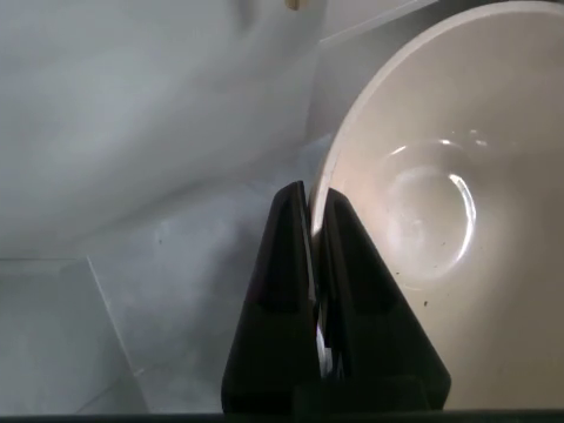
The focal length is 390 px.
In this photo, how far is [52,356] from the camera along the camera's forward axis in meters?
0.512

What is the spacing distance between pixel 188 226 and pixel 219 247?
7.1cm

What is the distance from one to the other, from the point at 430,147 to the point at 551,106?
0.046 meters

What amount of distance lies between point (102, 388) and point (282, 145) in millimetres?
477

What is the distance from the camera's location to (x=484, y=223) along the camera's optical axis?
0.170 metres

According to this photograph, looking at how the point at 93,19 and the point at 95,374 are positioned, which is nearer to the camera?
the point at 93,19

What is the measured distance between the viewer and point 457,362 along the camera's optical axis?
0.516 ft

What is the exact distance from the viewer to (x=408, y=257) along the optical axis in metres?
0.167

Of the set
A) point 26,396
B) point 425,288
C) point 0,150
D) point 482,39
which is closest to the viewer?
point 482,39

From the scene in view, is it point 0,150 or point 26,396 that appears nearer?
point 0,150

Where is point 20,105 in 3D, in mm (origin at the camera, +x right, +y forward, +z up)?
(-150, 218, 61)

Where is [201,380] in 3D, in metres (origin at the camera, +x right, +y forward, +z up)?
(-0.151, 0.710, -0.317)

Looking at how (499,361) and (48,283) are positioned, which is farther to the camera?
(48,283)

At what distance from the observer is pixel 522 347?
0.502ft

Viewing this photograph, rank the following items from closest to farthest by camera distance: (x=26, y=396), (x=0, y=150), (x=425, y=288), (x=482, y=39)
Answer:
1. (x=482, y=39)
2. (x=425, y=288)
3. (x=0, y=150)
4. (x=26, y=396)

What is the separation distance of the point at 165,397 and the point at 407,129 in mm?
721

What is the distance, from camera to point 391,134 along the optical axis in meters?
0.148

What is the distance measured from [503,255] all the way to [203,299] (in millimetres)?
623

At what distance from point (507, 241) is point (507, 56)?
8.0 cm

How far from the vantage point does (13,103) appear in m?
0.216

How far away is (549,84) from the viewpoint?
14.0cm

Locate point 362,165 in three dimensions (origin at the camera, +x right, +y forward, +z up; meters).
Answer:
(0.031, 0.147, 0.018)

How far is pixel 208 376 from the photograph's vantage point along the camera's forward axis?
710 mm
